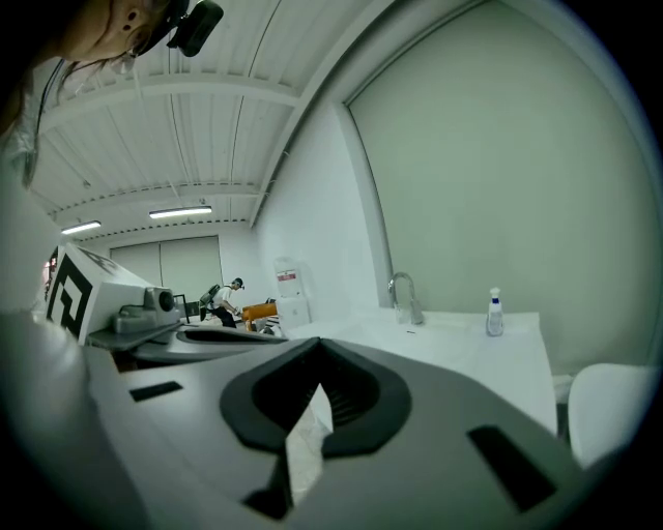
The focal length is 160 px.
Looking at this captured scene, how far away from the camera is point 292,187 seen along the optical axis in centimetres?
173.2

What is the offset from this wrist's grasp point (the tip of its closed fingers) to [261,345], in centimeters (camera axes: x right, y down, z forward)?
(-3.5, 0.0, -1.4)

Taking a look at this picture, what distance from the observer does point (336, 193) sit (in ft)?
3.642

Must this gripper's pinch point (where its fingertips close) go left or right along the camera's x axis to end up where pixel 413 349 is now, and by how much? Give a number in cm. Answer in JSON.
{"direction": "right", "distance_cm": 38.9}

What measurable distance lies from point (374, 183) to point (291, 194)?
111.2cm

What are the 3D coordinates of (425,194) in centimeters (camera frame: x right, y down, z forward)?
(54.2, -38.7, 72.2)

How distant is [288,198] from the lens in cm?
185.7

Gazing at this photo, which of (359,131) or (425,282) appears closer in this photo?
(425,282)

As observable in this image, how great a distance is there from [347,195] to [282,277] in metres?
1.090

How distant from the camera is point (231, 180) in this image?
2.250 m

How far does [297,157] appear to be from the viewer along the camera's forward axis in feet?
5.116

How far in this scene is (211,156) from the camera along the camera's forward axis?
163.3 cm

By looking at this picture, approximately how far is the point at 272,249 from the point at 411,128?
244.7cm

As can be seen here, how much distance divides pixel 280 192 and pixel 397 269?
6.287ft

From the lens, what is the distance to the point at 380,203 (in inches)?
38.62

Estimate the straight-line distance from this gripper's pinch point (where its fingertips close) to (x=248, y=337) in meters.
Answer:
0.048

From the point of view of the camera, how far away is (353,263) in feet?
3.440

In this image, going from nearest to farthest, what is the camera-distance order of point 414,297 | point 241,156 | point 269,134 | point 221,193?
point 414,297, point 269,134, point 241,156, point 221,193

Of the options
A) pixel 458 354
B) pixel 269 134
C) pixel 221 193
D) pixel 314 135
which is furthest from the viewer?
pixel 221 193

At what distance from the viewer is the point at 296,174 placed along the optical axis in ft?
5.290

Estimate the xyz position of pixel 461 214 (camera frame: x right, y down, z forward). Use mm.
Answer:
(647, -241, 587)

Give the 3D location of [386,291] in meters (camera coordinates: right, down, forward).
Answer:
(0.388, 0.164, 0.939)

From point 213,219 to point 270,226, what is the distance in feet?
6.775

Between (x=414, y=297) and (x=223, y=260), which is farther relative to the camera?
(x=223, y=260)

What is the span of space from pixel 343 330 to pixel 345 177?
98.2 centimetres

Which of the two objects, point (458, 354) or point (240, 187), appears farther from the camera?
point (240, 187)

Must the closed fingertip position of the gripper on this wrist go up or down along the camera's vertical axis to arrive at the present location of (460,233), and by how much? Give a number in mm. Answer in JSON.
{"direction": "up", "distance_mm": 206}
